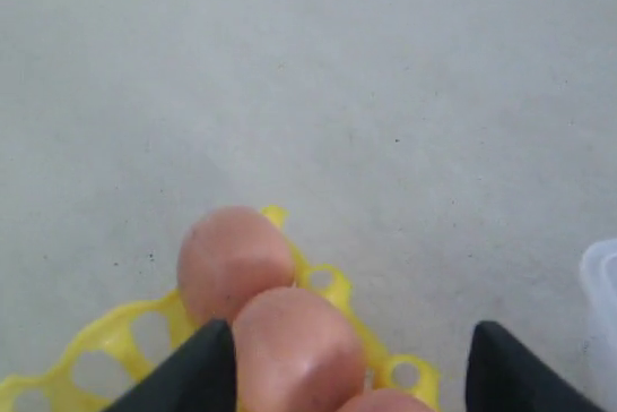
How far to the left or right of where the gripper is pointing is the tray at 112,337? Roughly is fine.
Left 0.10 metres.

depth of the tray at 112,337
Roughly is fine.
0.22 metres.

